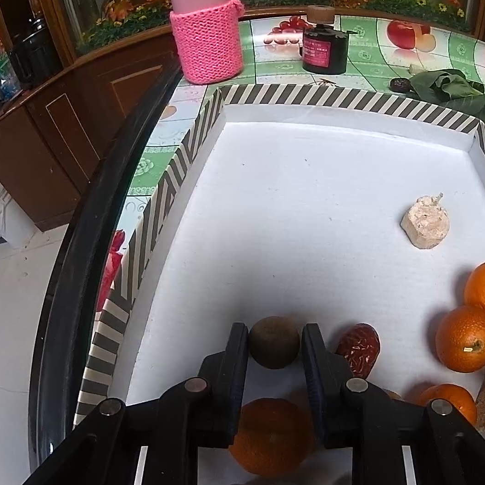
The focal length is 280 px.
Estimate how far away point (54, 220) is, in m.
1.135
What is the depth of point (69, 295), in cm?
14.1
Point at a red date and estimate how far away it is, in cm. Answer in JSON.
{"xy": [359, 348], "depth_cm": 11.0}
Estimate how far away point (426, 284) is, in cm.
13.7
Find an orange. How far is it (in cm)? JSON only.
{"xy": [270, 436], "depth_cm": 8.6}
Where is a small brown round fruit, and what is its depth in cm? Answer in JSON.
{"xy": [274, 342], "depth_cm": 11.0}
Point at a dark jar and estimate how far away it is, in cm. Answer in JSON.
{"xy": [324, 49], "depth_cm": 25.3}
